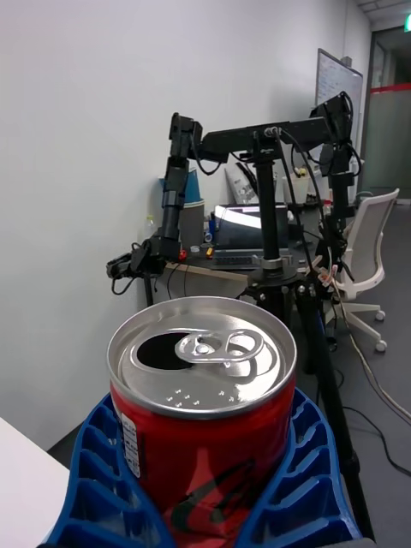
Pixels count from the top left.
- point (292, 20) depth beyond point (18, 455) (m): 2.35
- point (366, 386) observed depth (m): 1.76
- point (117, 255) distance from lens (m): 1.63
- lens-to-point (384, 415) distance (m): 1.57
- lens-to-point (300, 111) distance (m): 3.29
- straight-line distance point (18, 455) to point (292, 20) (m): 3.56
